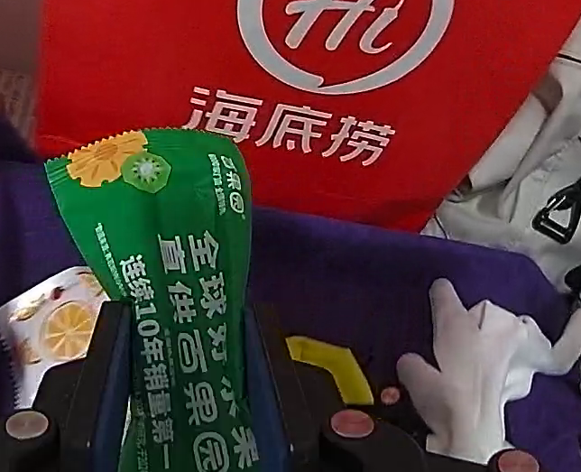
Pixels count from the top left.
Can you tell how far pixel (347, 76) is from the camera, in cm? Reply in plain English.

Looking through the camera, pixel (347, 76) is about 22 centimetres away.

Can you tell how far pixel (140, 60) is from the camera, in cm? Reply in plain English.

Looking through the camera, pixel (140, 60) is about 21 centimetres away.

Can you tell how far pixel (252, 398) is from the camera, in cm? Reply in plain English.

Looking through the camera, pixel (252, 398) is about 11 centimetres away.

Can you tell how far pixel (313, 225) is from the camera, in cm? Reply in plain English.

Looking through the camera, pixel (313, 225) is about 29 centimetres away.

